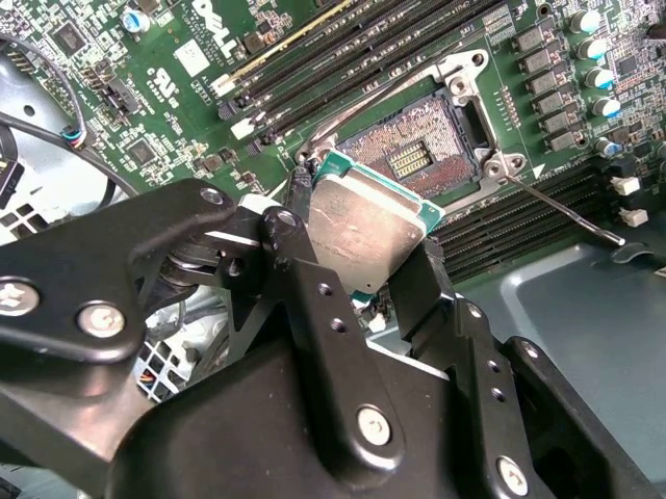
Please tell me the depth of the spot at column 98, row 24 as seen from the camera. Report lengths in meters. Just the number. 0.187
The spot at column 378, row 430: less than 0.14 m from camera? yes
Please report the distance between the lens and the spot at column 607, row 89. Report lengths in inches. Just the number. 7.5
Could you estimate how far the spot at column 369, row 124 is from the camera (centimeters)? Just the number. 20.2
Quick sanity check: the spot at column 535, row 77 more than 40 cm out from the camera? no
